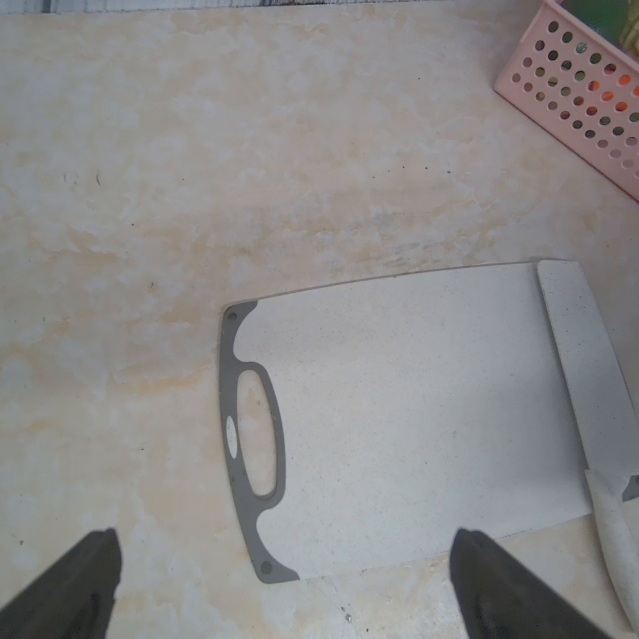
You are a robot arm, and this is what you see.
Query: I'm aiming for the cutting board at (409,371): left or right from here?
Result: right
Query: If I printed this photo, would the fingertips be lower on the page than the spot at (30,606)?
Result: no
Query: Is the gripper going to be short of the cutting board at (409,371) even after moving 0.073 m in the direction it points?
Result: yes
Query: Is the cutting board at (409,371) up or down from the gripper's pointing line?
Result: down
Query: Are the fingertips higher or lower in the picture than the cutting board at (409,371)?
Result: lower
